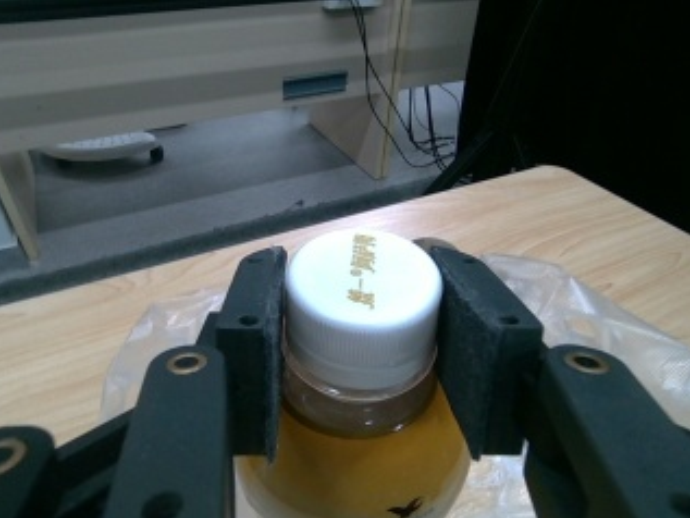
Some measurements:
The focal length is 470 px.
What is the distance between the camera and point 105,199, in m? No need to be exact. Reply in plain English. -> The depth is 1.6 m.
Can you tell how far point 286,75 is from the camera, in m? No need to be exact. Reply in plain English. -> Roughly 1.4 m.
Quick sanity check: point 423,445 more than 0.04 m out from the camera? Reply YES or NO. -> YES.
I want to know how far point 177,92 is from the camera. In m, please. No need to be exact. Reply in plain English. -> Point 177,92 sits about 1.3 m away.
Taking depth into account, what's the distance between point 177,92 and point 641,362, in m? No need to be exact. Reply in plain English. -> I'd say 1.3 m.
Quick one: how much further out is point 641,362 than point 312,375, in m? No need to be exact. Reply in plain English. -> Point 641,362 is 0.2 m farther back.
how far is point 229,64 from point 312,375 in real life
In m, please. No need to be exact. Reply in plain English. -> Approximately 1.4 m.
